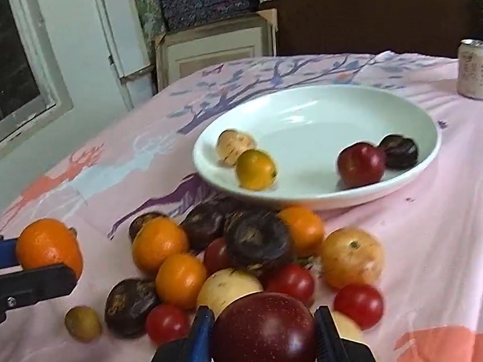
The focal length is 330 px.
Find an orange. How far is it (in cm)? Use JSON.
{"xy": [45, 242], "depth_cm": 15.3}
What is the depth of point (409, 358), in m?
0.163
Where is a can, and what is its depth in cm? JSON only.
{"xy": [474, 54], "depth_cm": 37.7}
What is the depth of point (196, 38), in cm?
134.9
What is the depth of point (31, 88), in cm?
110.6
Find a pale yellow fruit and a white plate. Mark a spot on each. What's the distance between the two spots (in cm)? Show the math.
Pale yellow fruit: at (225, 286), depth: about 19.5 cm
White plate: at (303, 127), depth: about 39.6 cm
Difference in the image plane: about 17.5 cm
Depth difference = 39.6 - 19.5 = 20.1 cm
Total distance = sqrt(difference in the image plane^2 + depth difference^2) = sqrt(17.5^2 + 20.1^2) = 26.7 cm
